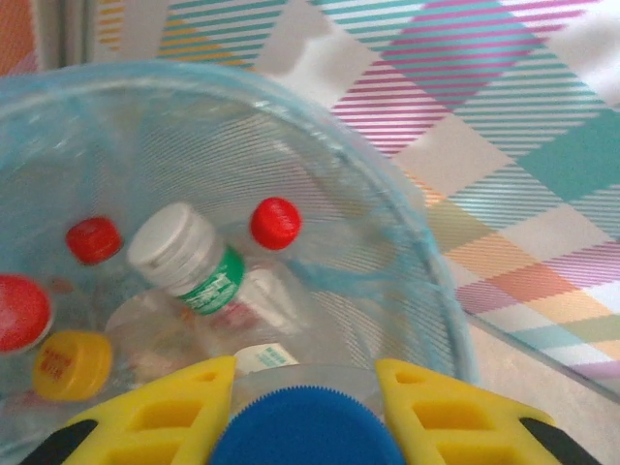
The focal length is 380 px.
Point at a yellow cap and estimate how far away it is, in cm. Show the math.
Position in the image: (73, 365)
Edges: (70, 400), (74, 331)
Span in the image = √((74 − 70)² + (400 − 331)²) = 69 px
Real span ≈ 2.9 cm
Depth = focal length × real span / span in the image = 380 × 2.9 / 69 = 16.0 cm
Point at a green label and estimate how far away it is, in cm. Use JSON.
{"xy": [217, 285], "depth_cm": 20.7}
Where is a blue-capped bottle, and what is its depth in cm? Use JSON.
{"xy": [305, 431], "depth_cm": 6.2}
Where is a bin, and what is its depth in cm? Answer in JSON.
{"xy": [426, 262], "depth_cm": 21.9}
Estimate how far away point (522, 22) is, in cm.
27.6
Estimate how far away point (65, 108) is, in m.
0.17
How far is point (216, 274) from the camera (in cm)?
20.6
